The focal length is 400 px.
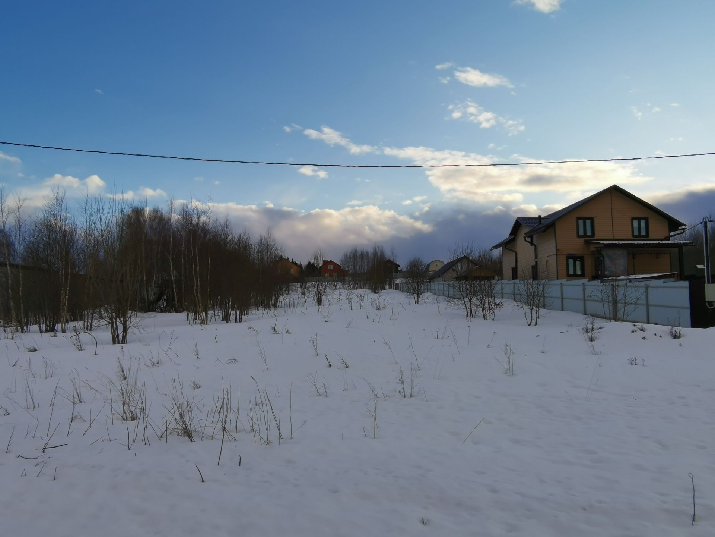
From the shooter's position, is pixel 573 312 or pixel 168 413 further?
pixel 573 312

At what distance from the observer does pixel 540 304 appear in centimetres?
1819

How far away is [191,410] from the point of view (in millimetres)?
5438

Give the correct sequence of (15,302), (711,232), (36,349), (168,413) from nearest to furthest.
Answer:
(168,413) → (36,349) → (15,302) → (711,232)

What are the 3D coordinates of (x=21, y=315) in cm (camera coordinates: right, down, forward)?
(-1413, 198, 1683)

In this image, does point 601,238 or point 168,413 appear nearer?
point 168,413

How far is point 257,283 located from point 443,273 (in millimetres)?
36268

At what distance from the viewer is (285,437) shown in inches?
188

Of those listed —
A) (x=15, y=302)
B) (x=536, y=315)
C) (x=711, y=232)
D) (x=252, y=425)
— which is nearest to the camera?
(x=252, y=425)

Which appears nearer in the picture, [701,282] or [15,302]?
[701,282]

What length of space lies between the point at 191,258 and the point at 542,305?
16325mm

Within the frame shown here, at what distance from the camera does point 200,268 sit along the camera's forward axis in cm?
1828

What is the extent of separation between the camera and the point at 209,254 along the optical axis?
1781 centimetres

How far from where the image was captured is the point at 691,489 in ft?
10.5

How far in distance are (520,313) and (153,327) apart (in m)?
15.6

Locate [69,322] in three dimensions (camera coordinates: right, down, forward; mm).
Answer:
(-13233, 2475, 18438)

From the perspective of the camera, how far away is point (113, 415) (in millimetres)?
5484

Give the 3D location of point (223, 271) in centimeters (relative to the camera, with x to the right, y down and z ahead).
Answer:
(-612, 14, 1828)

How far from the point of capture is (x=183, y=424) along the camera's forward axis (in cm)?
481

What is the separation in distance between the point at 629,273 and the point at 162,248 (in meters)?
30.4

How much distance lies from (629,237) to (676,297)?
59.0 feet

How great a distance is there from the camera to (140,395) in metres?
5.83

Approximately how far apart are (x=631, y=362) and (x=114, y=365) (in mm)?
11079
